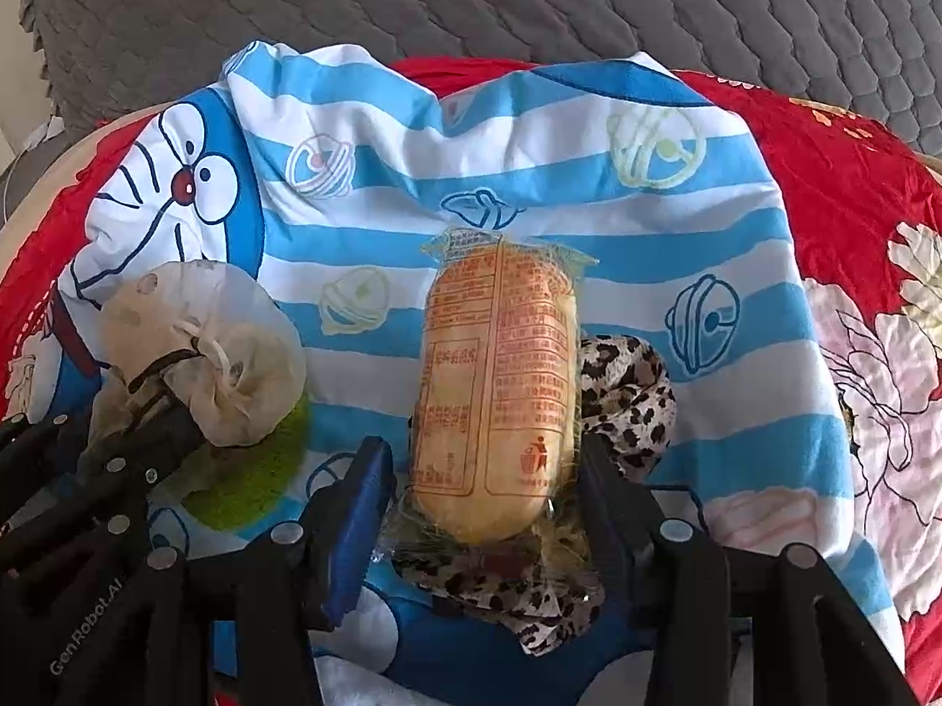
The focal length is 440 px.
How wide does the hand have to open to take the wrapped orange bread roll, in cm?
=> 4 cm
